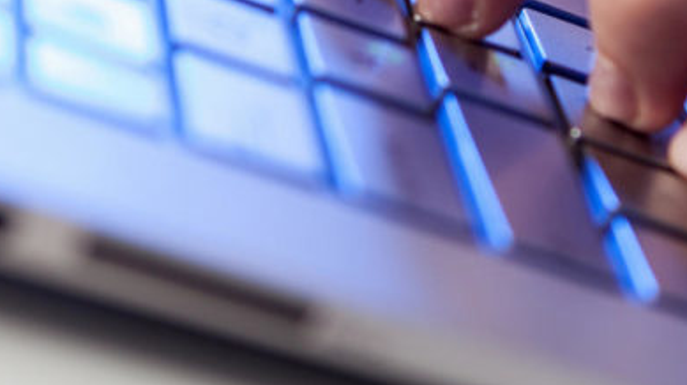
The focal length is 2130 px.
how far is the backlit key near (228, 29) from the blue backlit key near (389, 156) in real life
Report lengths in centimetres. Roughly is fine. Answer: Roughly 2 cm
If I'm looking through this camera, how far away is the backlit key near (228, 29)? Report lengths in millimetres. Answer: Roughly 202 mm
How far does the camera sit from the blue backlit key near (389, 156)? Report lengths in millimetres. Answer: Roughly 194 mm
